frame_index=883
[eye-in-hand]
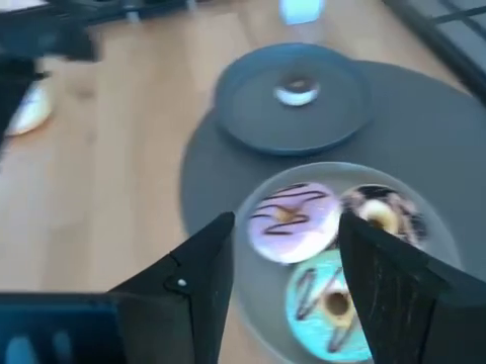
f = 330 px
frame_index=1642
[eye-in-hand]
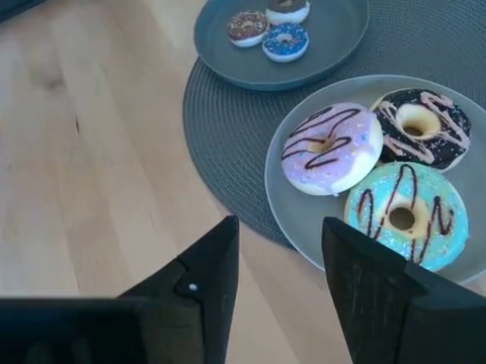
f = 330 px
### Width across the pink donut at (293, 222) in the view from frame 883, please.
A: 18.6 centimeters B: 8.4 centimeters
B

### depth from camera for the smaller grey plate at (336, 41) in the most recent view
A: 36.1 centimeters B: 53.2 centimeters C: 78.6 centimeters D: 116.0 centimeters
A

